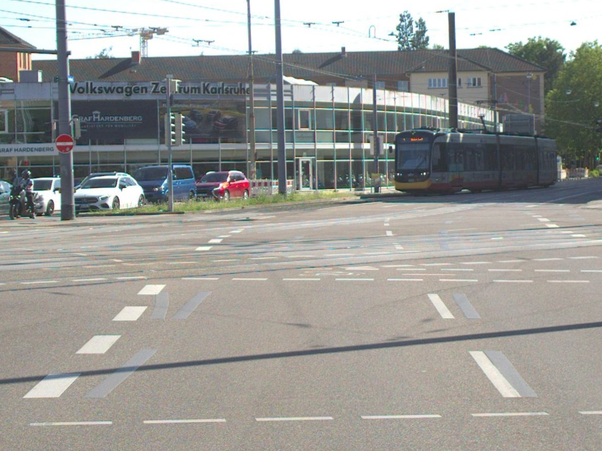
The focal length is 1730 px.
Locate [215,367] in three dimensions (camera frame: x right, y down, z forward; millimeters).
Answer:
(-680, 1123, 13765)

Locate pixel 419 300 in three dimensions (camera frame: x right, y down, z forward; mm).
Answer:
(1380, 860, 20125)

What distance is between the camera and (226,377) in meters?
13.3

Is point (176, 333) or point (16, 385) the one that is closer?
point (16, 385)

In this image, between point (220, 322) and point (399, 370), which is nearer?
point (399, 370)

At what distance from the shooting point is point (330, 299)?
2002 centimetres

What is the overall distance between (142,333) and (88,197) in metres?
38.6

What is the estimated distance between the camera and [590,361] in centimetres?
1450

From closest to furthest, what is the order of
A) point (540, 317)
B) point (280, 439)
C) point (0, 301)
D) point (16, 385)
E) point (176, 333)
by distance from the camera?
point (280, 439) → point (16, 385) → point (176, 333) → point (540, 317) → point (0, 301)

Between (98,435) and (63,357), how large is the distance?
14.4ft

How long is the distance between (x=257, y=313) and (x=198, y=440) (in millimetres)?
8465

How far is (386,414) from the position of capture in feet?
37.0

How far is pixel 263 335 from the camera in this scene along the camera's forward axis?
16531 millimetres

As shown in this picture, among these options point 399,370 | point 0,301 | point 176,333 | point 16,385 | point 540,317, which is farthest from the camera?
point 0,301

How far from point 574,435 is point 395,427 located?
111cm

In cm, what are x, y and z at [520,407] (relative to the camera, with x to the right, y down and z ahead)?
(147, 121, 1163)

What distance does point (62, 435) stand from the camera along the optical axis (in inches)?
409

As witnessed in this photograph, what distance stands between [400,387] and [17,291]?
9721 mm

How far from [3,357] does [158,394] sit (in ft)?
9.64

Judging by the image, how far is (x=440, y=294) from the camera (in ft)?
68.2

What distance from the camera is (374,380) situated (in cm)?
1310

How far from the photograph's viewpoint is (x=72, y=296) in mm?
20545

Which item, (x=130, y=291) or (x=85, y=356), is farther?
(x=130, y=291)
